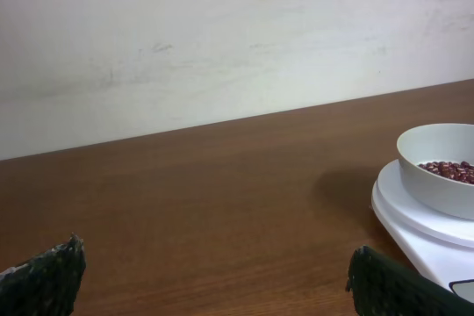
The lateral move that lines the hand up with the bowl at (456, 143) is 260 millimeters to the right.
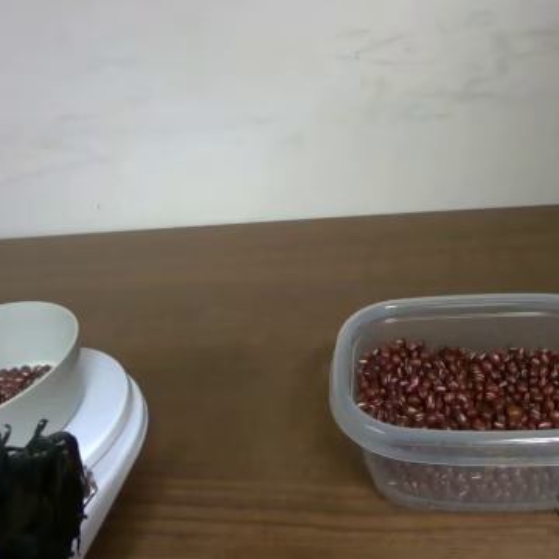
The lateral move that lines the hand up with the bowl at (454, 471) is 58 millimeters to the right.
